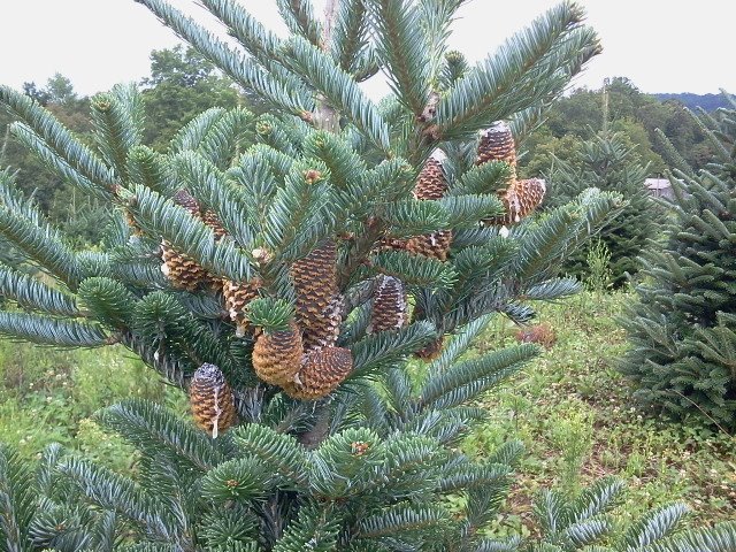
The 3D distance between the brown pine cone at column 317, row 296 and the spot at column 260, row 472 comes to one hundred sixty millimetres.
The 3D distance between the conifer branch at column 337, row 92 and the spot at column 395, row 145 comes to sixty-eight millimetres.
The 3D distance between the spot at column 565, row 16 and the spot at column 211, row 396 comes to four hundred forty-five millimetres.
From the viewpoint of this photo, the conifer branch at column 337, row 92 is seven hundred sixty-two millimetres away.
